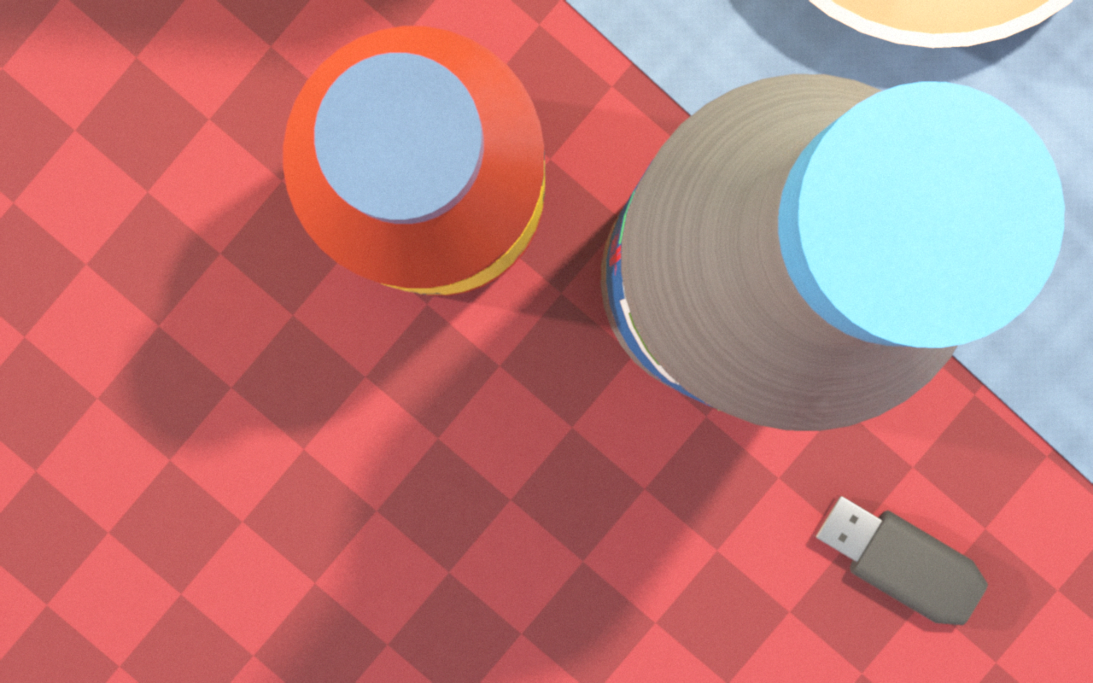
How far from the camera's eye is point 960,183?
192 millimetres

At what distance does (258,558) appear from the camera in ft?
1.392

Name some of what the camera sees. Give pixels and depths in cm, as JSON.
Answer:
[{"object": "plug", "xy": [904, 562], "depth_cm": 41.5}]

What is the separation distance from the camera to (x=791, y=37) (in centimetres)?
42.2

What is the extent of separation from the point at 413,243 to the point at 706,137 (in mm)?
77

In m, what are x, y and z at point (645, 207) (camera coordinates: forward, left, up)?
(0.279, -0.016, 0.022)

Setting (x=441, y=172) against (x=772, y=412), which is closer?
(x=772, y=412)

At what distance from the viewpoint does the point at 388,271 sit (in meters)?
0.337

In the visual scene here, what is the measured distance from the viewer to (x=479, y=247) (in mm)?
336

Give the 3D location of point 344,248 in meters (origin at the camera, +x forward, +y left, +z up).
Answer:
(0.336, 0.040, 0.018)

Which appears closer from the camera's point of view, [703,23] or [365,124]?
[365,124]

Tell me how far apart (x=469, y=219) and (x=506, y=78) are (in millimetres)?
32

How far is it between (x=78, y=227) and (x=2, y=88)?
4.0cm

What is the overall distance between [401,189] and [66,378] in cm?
15.6

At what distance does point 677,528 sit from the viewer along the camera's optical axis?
0.424m

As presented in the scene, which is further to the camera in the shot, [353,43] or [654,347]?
[353,43]

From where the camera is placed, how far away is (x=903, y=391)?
0.277m

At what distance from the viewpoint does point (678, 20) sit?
42.2 centimetres
